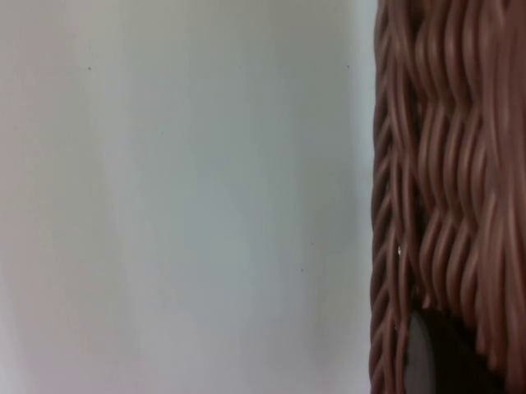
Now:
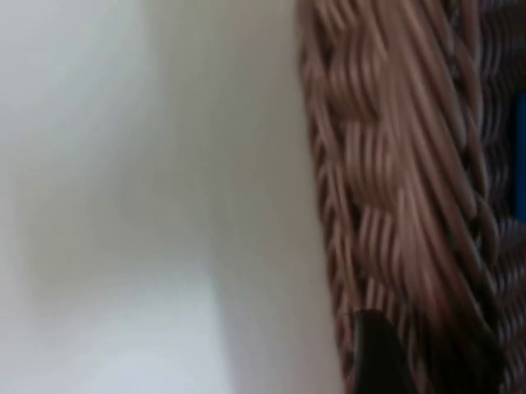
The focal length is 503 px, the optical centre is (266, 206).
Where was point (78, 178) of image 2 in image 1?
out of view
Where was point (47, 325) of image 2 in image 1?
out of view
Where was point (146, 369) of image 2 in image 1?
out of view
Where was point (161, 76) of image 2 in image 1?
out of view
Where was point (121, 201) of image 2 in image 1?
out of view
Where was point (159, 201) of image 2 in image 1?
out of view
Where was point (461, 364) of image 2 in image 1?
on the gripper
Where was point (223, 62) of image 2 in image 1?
out of view
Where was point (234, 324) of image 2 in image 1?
out of view
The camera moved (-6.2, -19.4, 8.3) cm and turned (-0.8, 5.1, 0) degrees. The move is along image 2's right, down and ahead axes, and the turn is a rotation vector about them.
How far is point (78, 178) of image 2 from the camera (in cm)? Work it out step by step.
Match in image 1: out of view, so can't triangulate
Depth by eye ≈ 12.2 cm
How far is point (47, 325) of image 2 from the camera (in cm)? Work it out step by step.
Match in image 1: out of view, so can't triangulate
Depth by eye ≈ 12.3 cm
